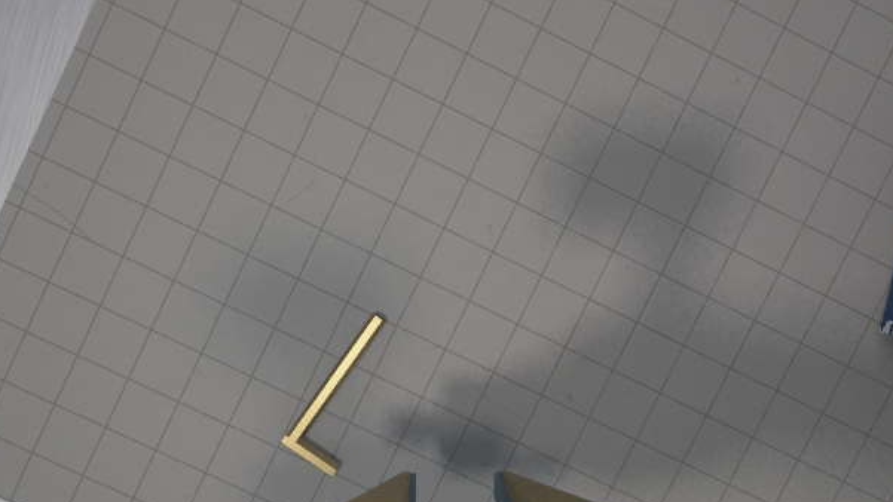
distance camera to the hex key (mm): 170
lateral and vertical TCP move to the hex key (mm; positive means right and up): (-43, 19)
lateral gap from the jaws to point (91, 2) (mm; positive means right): -122
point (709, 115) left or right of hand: right
